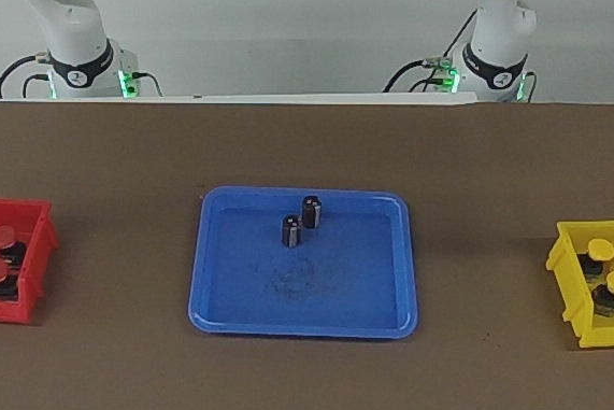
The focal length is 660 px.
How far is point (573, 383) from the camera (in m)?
0.926
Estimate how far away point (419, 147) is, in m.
1.184
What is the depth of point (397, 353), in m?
0.955
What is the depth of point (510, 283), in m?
1.023
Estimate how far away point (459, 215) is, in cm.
110.3
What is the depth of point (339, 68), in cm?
199.2
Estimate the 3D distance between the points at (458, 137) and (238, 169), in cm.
40.7
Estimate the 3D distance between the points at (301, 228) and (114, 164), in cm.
36.1
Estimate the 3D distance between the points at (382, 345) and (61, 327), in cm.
46.9
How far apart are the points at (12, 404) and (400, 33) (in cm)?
146.2
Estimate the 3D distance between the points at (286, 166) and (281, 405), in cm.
43.4
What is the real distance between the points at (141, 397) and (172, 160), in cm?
43.3
